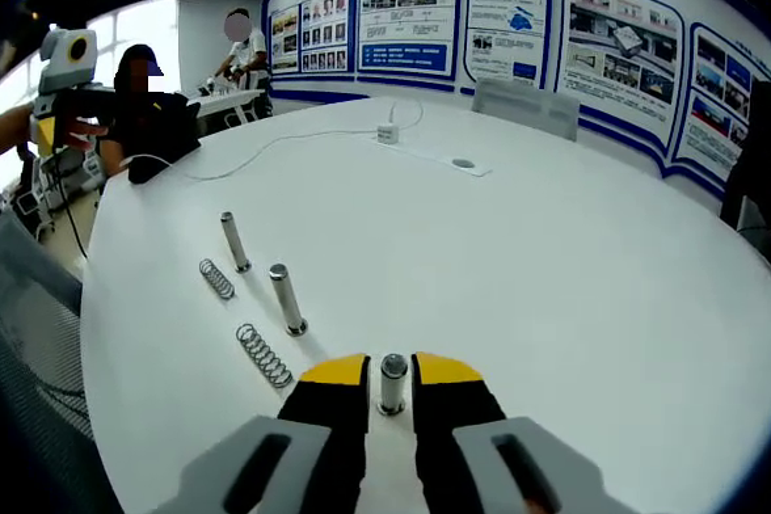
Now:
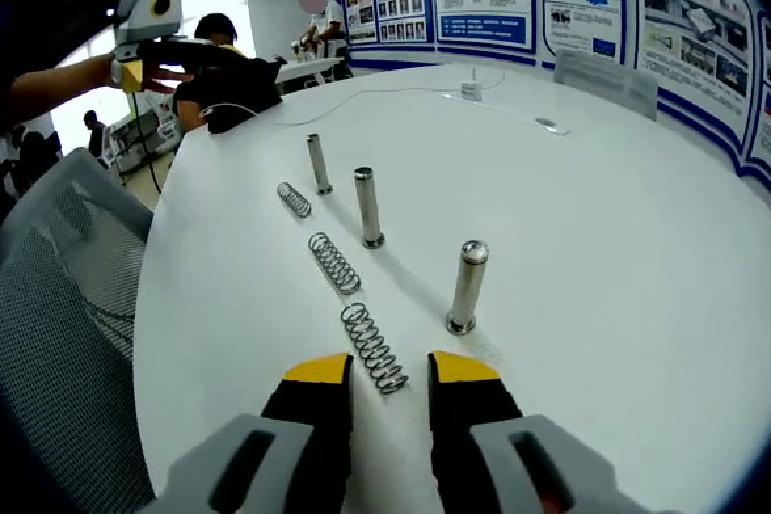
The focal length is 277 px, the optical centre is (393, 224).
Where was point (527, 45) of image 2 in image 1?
[447, 72]
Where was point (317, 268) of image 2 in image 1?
[248, 359]
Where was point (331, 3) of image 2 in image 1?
[255, 32]
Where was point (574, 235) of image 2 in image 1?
[496, 295]
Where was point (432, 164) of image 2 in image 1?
[348, 229]
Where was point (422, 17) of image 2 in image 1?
[344, 46]
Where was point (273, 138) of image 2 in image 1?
[191, 195]
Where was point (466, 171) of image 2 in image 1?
[383, 234]
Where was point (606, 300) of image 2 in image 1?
[531, 359]
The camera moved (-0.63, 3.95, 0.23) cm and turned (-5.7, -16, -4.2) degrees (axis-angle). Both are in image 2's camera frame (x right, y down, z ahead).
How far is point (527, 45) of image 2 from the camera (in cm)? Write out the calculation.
In image 1: (447, 72)
Lens distortion: too large to triangulate
Depth by eye ≈ 171.3 cm
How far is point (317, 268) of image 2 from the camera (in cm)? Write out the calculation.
In image 1: (248, 359)
Lens distortion: too large to triangulate
Depth by eye ≈ 18.4 cm
